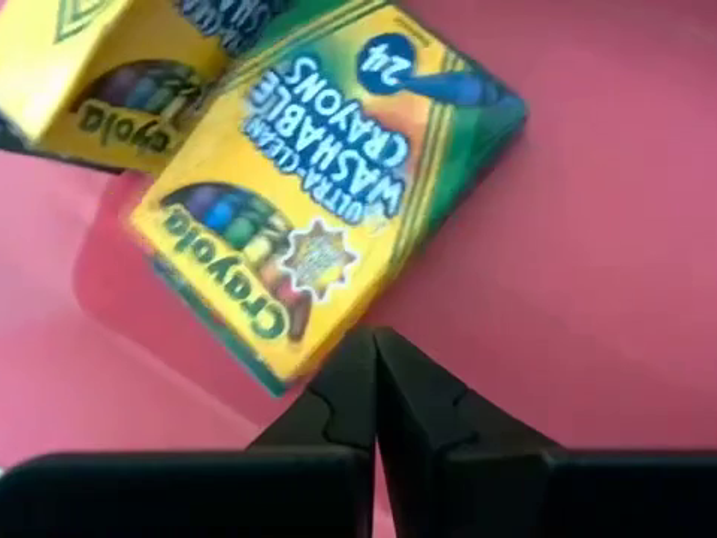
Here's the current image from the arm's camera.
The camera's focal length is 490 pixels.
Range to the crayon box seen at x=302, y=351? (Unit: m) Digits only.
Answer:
0.12
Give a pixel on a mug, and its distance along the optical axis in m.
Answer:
Can't see any mug.
